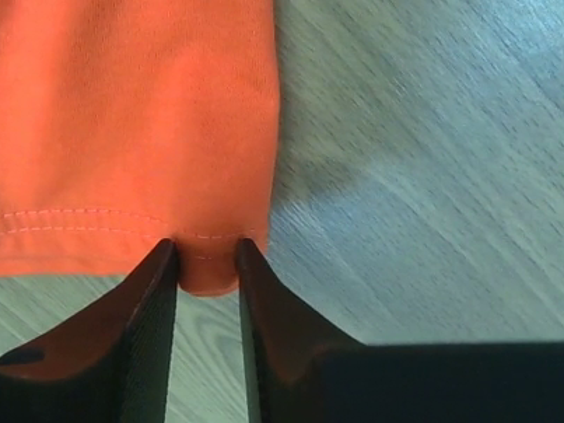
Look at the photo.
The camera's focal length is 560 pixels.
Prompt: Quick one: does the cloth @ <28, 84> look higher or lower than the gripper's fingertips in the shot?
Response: higher

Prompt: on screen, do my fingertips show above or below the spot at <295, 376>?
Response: above

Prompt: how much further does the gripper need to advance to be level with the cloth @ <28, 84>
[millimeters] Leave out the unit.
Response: 36

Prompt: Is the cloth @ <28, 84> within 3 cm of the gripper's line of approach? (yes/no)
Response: no

